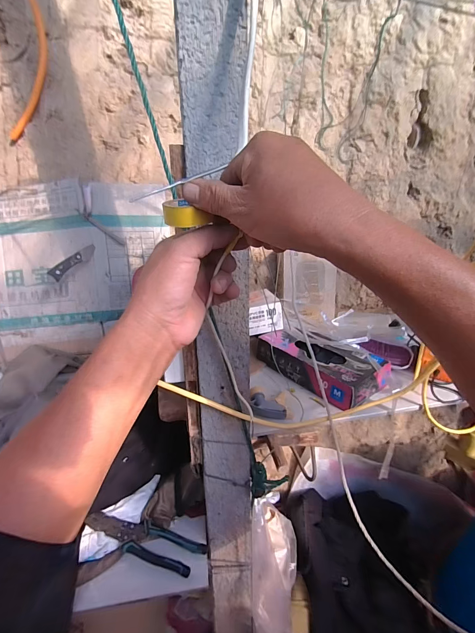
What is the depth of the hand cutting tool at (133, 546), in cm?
51.3
